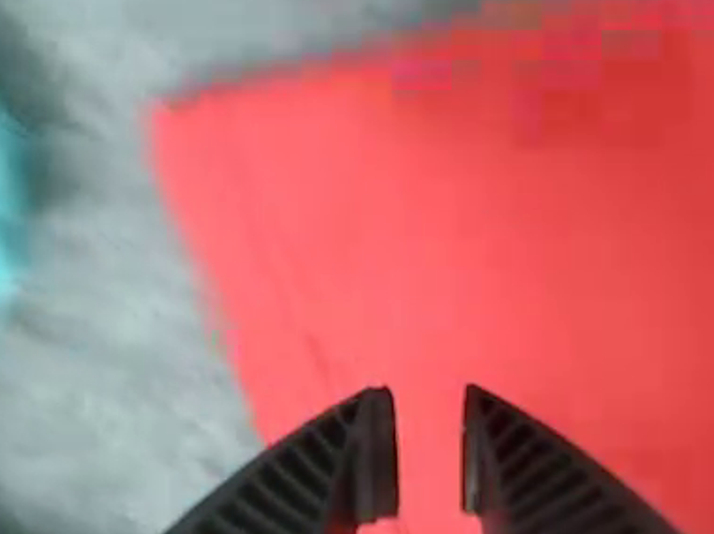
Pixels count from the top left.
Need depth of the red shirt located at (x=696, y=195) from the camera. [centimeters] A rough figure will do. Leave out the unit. 18
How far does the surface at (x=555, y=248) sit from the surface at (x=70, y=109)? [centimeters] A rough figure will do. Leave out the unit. 11
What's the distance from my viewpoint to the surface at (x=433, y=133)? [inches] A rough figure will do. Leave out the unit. 7
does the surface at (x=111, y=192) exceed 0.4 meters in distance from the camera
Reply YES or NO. NO
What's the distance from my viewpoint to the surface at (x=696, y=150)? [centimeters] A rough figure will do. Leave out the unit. 18
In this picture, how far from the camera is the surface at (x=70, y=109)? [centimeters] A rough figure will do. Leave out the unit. 20
